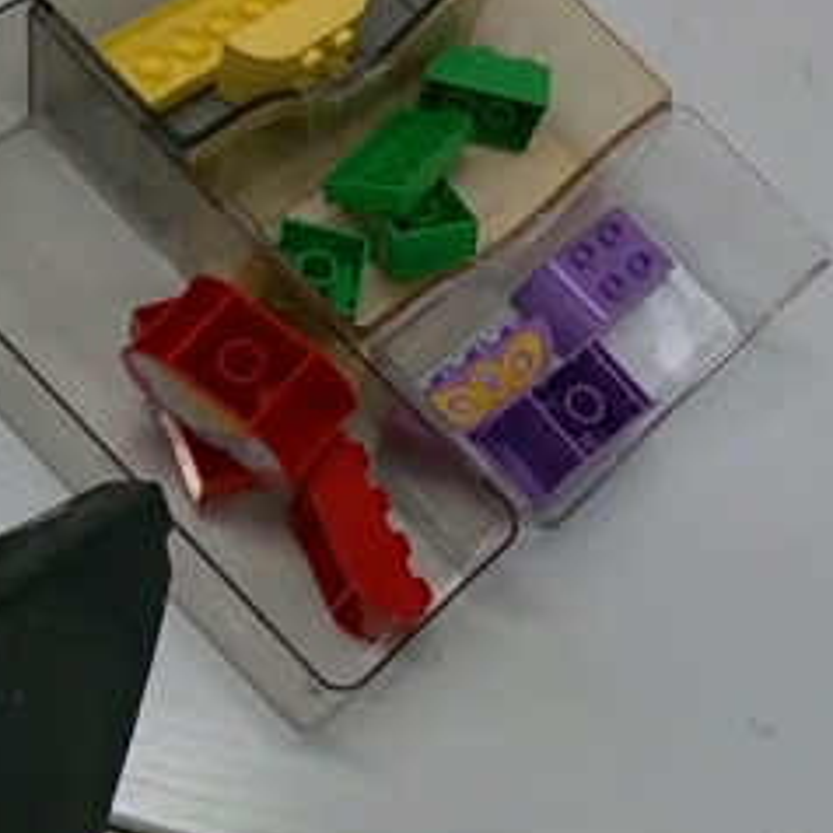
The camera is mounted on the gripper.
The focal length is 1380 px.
- If the gripper ignored the item closer to the image's top edge, which of the purple brick at (607, 264) or the green brick at (474, 82) would it pick?
- the purple brick
- Drag the purple brick at (607, 264) horizontally toward the nearest side edge of the frame. Which of its sides is at the back, right or left?
- left
